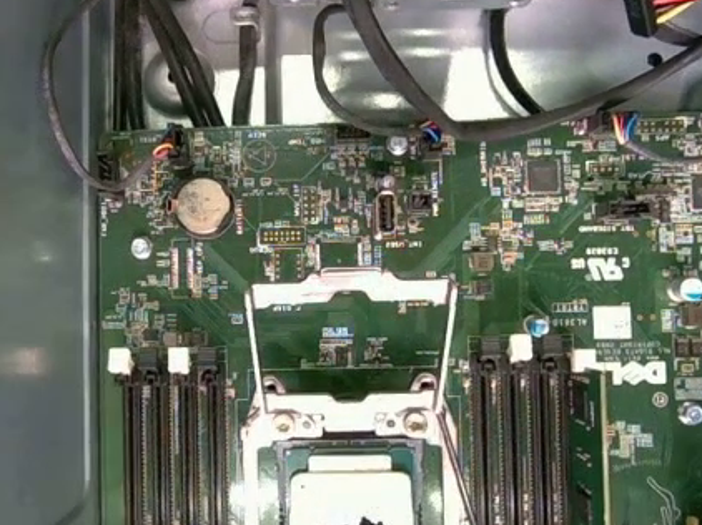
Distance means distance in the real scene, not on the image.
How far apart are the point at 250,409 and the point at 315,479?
3.3 centimetres

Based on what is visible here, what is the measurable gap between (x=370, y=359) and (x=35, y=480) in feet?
0.380

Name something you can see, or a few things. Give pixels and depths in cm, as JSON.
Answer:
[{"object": "cpu cover", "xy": [350, 288], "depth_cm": 22.9}]

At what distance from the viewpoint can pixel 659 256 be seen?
24.3 centimetres

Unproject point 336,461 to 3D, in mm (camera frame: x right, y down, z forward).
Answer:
(-5, 69, 227)

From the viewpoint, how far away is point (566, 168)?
0.244 m

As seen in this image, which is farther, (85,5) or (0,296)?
(85,5)

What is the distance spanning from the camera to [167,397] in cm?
23.0

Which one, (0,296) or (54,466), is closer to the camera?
(0,296)

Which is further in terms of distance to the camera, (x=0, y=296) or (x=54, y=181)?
(x=54, y=181)

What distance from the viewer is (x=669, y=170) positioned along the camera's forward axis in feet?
0.803

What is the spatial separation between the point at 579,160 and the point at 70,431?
0.661ft

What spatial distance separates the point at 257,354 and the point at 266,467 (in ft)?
0.145

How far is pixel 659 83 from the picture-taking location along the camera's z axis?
257 mm

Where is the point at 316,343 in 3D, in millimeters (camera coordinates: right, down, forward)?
(-13, 29, 237)

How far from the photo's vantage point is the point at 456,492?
23.3 centimetres

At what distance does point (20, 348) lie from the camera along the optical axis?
180 mm

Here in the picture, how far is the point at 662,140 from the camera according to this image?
24.6 cm
